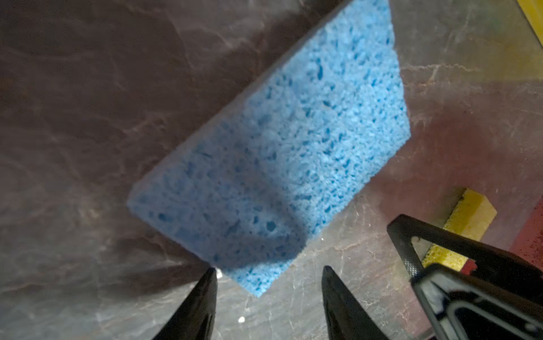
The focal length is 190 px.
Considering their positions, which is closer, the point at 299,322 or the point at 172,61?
the point at 172,61

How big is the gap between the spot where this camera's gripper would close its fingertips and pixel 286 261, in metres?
0.012

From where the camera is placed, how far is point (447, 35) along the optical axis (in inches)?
4.73

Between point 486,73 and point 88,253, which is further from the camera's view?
point 486,73

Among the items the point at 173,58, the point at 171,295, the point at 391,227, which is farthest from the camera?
the point at 391,227

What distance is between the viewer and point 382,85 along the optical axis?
0.088m

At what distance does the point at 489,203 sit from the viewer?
21.0 centimetres

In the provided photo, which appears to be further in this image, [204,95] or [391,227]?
[391,227]

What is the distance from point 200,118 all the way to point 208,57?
20mm

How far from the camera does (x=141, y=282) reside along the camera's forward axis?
0.085 m

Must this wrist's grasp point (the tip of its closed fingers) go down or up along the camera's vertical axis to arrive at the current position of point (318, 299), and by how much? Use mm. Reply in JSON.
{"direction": "down", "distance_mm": 46}

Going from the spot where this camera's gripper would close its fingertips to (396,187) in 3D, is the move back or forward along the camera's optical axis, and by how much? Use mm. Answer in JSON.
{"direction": "forward", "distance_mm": 56}

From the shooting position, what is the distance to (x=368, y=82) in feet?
0.276

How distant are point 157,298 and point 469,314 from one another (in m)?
0.136

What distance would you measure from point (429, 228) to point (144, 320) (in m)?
0.171

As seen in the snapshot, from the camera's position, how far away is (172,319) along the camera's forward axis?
0.211 feet

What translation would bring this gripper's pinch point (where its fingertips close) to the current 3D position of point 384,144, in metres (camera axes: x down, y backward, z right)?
(-0.063, -0.007, 0.062)

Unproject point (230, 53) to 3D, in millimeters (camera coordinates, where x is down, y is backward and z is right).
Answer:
(-40, -72, -15)

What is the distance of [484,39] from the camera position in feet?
0.452

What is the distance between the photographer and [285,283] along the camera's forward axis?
12.9cm

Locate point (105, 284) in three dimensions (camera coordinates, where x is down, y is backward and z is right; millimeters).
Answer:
(45, -79, -68)

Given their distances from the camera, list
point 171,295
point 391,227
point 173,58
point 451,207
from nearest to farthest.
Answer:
1. point 173,58
2. point 171,295
3. point 391,227
4. point 451,207

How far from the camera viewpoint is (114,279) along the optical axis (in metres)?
0.080

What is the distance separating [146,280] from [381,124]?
0.430 ft

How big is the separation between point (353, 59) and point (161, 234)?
0.105 metres

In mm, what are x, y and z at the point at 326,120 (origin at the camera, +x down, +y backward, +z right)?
(-19, -81, 24)
